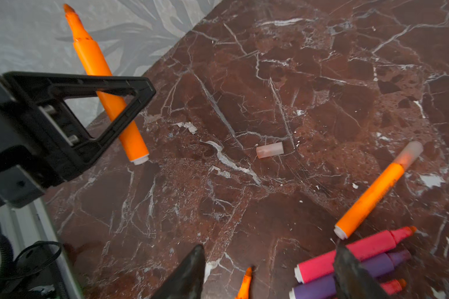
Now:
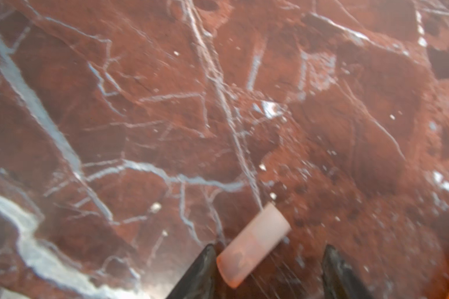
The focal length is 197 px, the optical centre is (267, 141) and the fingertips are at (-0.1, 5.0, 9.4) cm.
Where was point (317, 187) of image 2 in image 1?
[317, 138]
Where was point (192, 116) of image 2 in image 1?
[270, 116]
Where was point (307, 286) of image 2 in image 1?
[310, 172]
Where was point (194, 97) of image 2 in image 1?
[271, 110]
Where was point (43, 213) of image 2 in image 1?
[223, 146]
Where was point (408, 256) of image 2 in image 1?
[359, 164]
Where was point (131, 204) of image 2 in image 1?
[249, 144]
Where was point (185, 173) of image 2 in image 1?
[267, 134]
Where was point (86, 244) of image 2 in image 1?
[235, 155]
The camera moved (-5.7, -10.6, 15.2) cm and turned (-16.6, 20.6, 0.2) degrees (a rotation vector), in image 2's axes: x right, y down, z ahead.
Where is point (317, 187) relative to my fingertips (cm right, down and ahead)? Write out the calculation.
Match in image 1: (317, 138)
Lens distortion: small
With the camera's turn undone = (317, 138) rotated by (16.6, -20.6, -0.2) degrees = (245, 79)
Parallax in y = 79 - 187 = -108 px
Pixels from centre = 79 - 141 = -62 px
Depth = (focal length · move down - pixels from centre · move ahead) / parallax = (197 · (-10.6) - (-62) · 15.2) / (-108) = (-2088.2 - (-942.4)) / (-108) = -1145.8 / (-108) = 10.6 cm
Right of the camera ≈ 2.7 cm
Down from the camera ≈ 2.3 cm
From the fingertips = (right, down, depth) - fingertips = (2.7, 2.3, 10.6) - (-0.1, 5.0, 9.4) = (2.8, -2.7, 1.2) cm
Between the fingers? no
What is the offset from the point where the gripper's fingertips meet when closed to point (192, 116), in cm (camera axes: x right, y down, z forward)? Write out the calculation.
Match in image 1: (270, 116)
Lens distortion: small
With the camera's turn undone = (270, 116) rotated by (16.6, -20.6, -0.2) degrees = (193, 50)
Parallax in y = 50 - 116 = -66 px
Pixels from centre = 50 - 141 = -91 px
Depth = (focal length · move down - pixels from centre · move ahead) / parallax = (197 · (-10.6) - (-91) · 15.2) / (-66) = (-2088.2 - (-1383.2)) / (-66) = -705 / (-66) = 10.7 cm
Right of the camera = (x - centre x) · depth / focal length = (192 - 267) · 10.7 / 197 = -4.1 cm
Down from the camera = (y - centre y) · depth / focal length = (116 - 141) · 10.7 / 197 = -1.4 cm
From the fingertips = (right, down, depth) - fingertips = (-4.1, -1.4, 10.7) - (-0.1, 5.0, 9.4) = (-4.0, -6.4, 1.3) cm
Between the fingers? no
